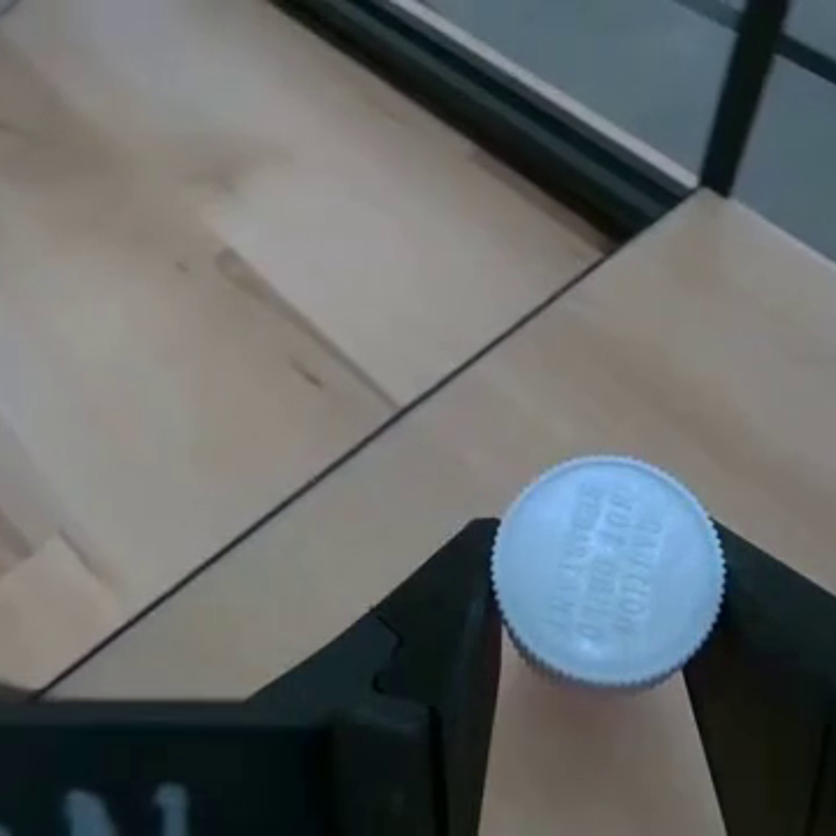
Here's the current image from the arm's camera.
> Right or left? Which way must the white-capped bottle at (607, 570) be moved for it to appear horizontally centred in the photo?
Left
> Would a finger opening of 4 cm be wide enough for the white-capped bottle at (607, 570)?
Yes
